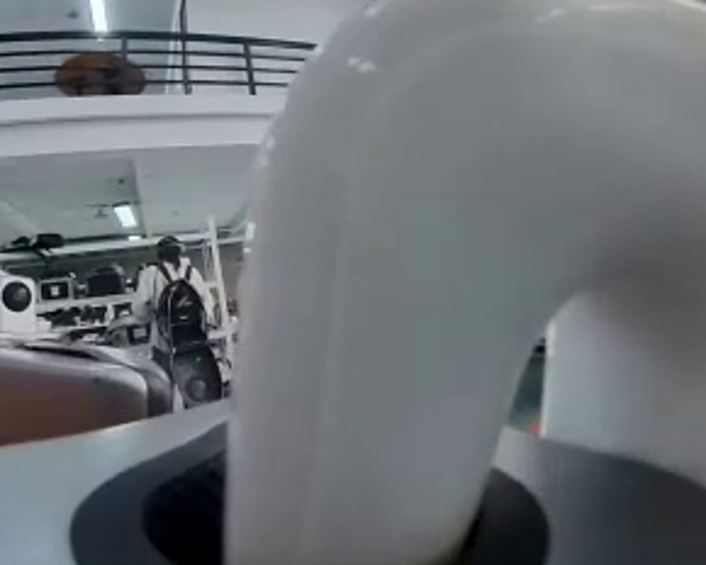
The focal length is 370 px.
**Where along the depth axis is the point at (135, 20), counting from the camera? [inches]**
151.4 inches.

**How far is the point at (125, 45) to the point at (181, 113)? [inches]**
35.9 inches.

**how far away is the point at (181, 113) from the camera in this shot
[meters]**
2.646 meters.

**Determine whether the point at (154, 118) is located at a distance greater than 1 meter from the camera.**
Yes.

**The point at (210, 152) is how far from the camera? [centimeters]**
303.0 centimeters.

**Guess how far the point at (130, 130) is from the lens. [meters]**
2.525 meters.

